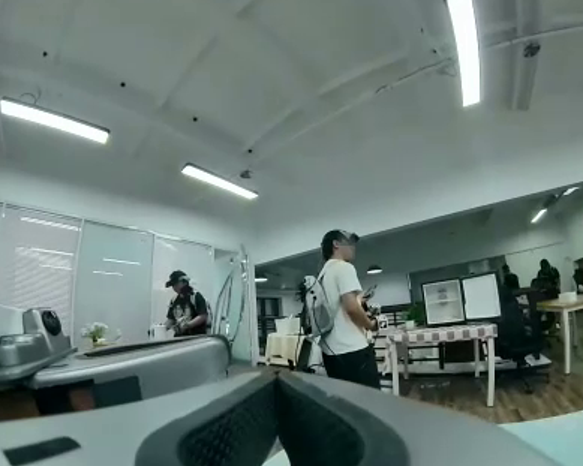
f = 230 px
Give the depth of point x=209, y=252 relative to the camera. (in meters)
Around 3.948 m
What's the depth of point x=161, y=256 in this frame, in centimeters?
Around 318.5 cm
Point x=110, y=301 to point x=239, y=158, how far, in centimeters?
Around 295.5 cm
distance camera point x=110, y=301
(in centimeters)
Around 238.3 cm
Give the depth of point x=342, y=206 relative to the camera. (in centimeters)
Around 381.8 cm
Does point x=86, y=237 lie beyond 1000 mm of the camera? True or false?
True
